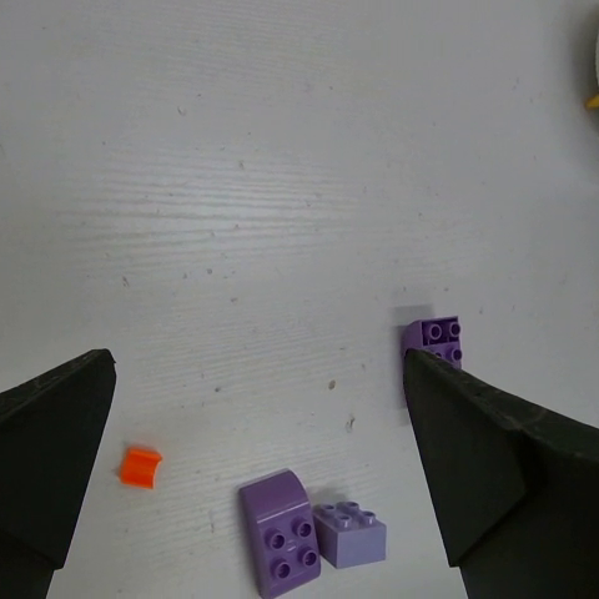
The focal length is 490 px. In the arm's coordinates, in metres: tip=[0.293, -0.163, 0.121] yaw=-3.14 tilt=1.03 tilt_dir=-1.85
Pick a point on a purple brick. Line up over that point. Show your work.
Purple brick: at (277, 511)
Going straight down, the gripper lands at: (174, 353)
Error right in the picture ≈ 0.052 m
Error up in the picture ≈ -0.081 m
Picture right, in the arm's axes = (cos(yaw), sin(yaw)) = (cos(-3.14), sin(-3.14)) = (-1.000, -0.002)
Picture up, in the arm's axes = (-sin(yaw), cos(yaw)) = (0.002, -1.000)
Move = error right × picture right + error up × picture up = 0.052 × (-1.000, -0.002) + (-0.081) × (0.002, -1.000) = (-0.052, 0.081) m
Target = tip + move = (0.293, -0.163) + (-0.052, 0.081) = (0.241, -0.082) m
Distance to move = √((-0.052)² + 0.081²) = 0.096 m
Lined up already (within 0.02 m)? 0.096 ≥ 0.02, so no
